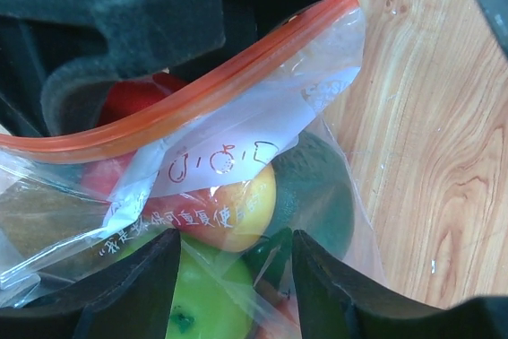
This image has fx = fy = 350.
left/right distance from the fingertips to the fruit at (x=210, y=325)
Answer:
11 millimeters to the left
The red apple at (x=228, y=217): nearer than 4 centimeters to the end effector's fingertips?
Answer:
Yes
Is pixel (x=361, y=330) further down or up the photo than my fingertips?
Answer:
Down
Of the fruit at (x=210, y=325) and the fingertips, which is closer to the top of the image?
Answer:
The fingertips
